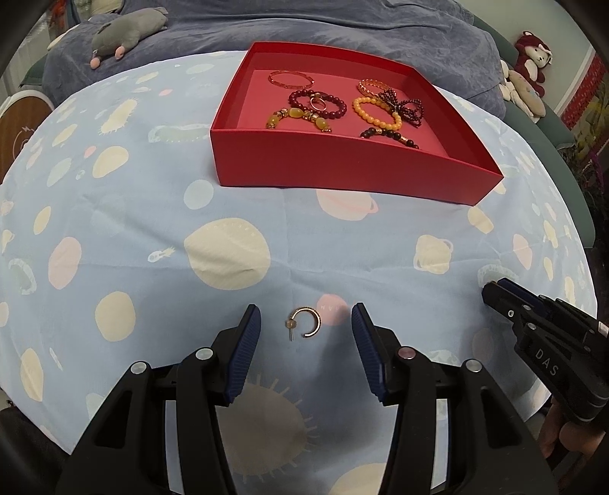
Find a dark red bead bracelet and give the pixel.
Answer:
(318, 102)

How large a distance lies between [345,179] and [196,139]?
136mm

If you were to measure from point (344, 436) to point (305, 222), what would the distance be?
13.6cm

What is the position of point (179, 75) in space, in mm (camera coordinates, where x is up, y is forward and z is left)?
(261, 247, 190)

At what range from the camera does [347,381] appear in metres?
0.113

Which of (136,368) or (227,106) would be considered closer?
(136,368)

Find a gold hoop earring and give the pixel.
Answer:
(306, 323)

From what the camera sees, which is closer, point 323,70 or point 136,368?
point 136,368

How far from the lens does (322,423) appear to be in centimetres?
10.0

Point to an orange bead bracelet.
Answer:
(376, 112)

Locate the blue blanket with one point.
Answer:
[342, 27]

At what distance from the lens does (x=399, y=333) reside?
0.422ft

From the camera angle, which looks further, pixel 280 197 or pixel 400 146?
pixel 280 197

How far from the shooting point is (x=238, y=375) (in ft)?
0.258

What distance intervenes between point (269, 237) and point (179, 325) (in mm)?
77

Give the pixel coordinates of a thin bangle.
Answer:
(290, 79)

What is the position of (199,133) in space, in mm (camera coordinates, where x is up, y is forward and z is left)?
(104, 182, 97)

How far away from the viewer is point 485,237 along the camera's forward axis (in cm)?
17.7

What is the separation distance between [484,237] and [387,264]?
123 millimetres

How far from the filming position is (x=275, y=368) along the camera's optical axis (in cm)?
11.2

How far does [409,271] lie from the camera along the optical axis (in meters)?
0.148

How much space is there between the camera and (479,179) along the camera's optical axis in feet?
0.507
